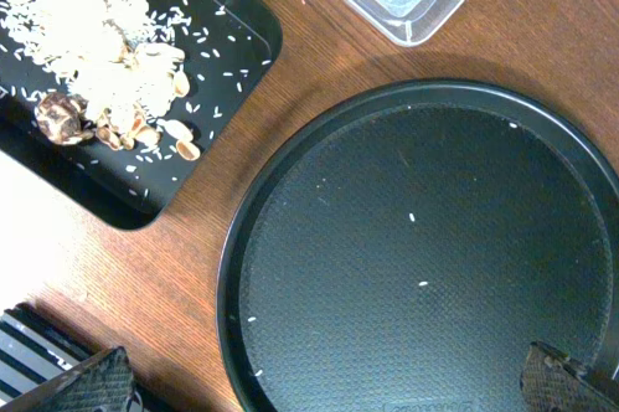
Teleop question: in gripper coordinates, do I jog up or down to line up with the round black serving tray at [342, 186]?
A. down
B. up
A
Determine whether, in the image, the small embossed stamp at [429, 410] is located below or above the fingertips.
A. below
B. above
A
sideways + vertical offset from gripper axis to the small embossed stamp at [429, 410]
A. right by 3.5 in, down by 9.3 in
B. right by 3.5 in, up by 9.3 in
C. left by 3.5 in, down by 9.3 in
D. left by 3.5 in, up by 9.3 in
A
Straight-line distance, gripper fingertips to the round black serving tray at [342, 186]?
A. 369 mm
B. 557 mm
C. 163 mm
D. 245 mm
D
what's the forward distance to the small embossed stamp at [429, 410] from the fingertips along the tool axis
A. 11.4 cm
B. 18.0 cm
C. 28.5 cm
B
